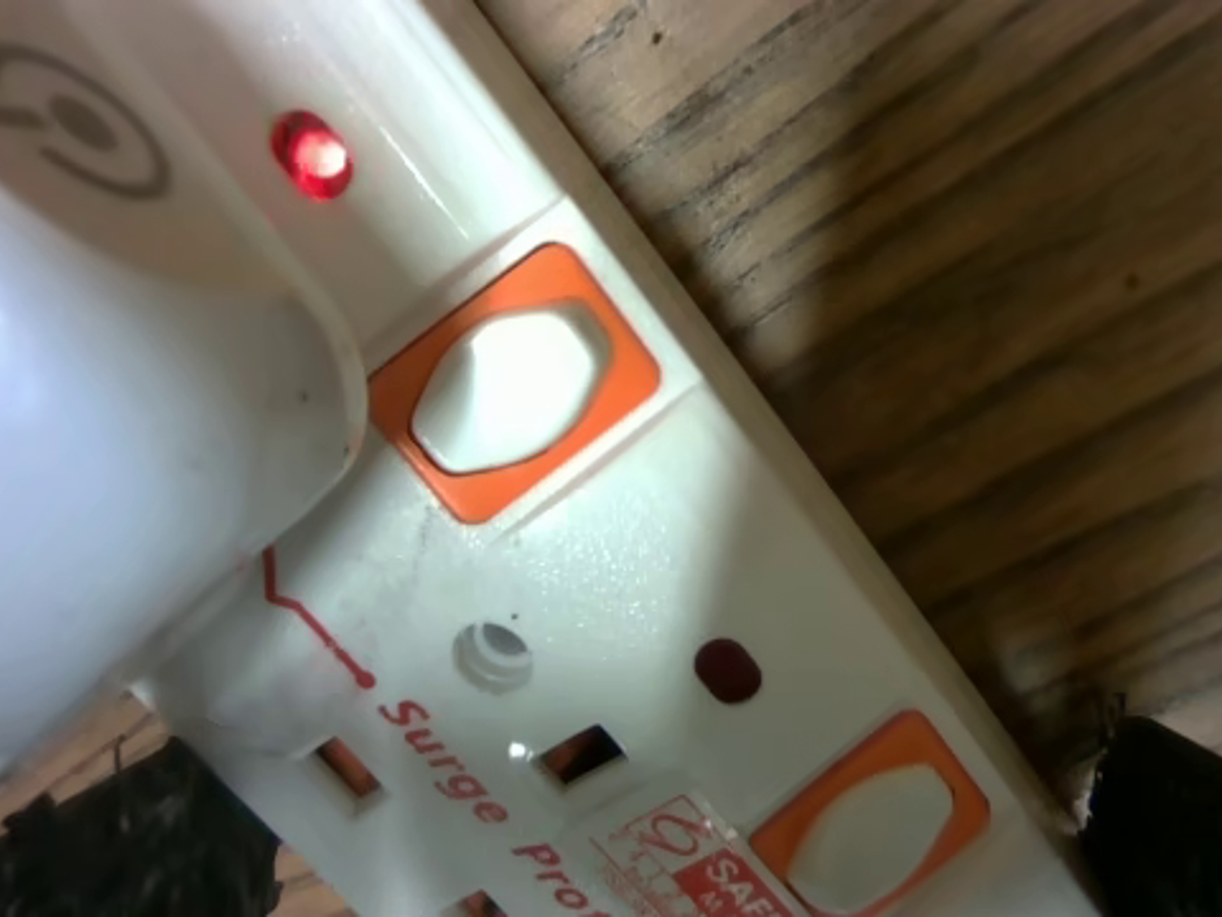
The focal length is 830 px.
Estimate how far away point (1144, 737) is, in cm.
8.8
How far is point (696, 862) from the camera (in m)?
0.081
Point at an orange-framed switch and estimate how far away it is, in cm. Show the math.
Pixel: (507, 383)
Edges: (410, 462), (614, 306)
Apparent span = √((614 − 410)² + (462 − 306)²) = 257 px
True span ≈ 2.2 cm
Depth = focal length × true span ÷ apparent span = 830 × 2.2 ÷ 257 = 7.1 cm
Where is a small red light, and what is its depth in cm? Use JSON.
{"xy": [311, 156], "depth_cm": 6.4}
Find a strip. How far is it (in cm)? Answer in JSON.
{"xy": [635, 666], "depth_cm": 7.6}
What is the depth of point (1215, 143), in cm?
7.8
